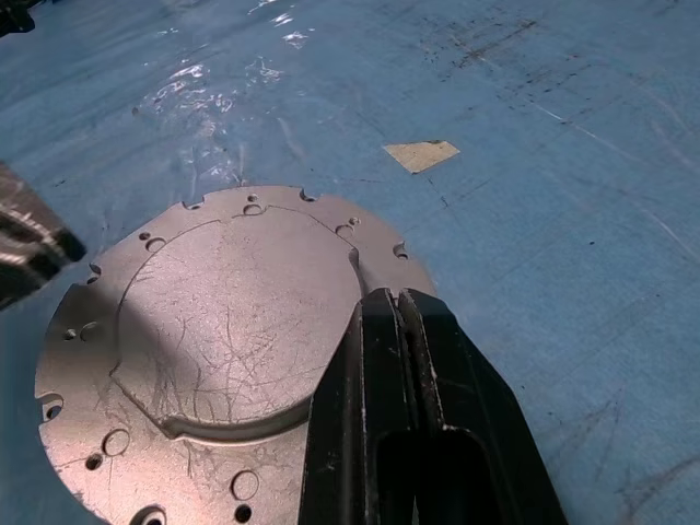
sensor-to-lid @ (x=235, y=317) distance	109 millimetres
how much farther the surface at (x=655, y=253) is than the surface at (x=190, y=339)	34 millimetres
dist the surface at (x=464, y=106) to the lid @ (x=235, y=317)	161 millimetres
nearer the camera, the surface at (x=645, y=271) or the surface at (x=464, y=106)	the surface at (x=645, y=271)
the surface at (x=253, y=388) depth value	97 millimetres
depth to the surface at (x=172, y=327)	109 millimetres
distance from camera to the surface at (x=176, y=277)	119 millimetres
